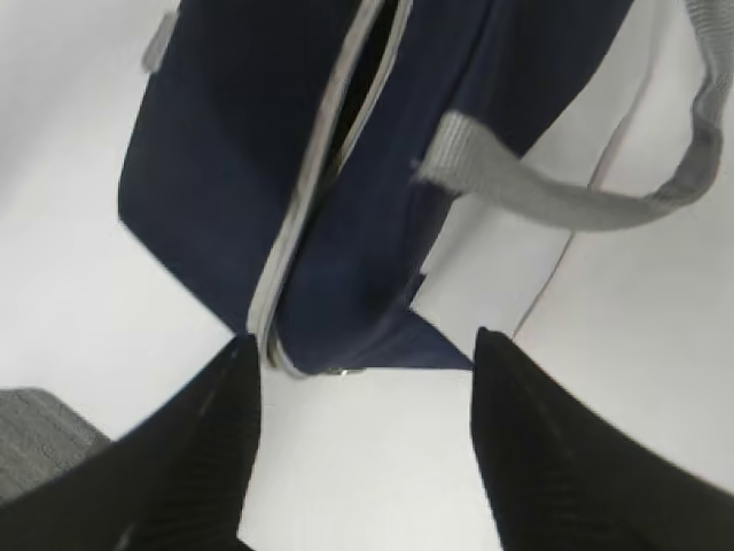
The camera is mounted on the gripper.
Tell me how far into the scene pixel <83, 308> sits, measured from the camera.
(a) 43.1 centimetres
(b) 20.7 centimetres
a
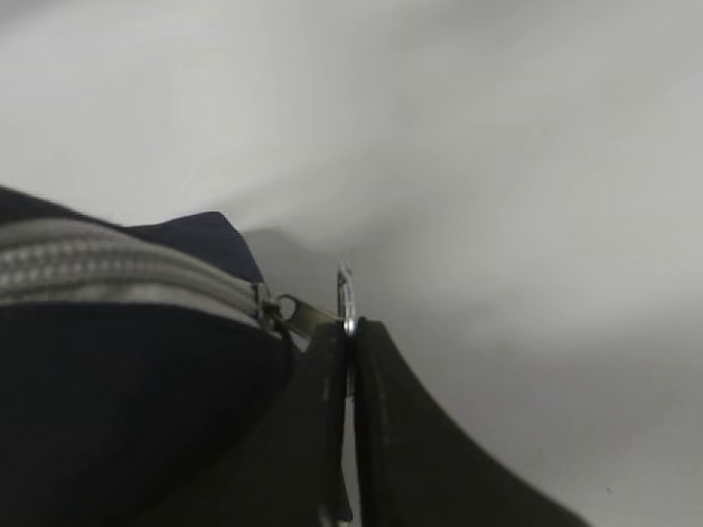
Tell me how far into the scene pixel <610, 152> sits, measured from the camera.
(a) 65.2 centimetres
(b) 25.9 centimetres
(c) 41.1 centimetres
b
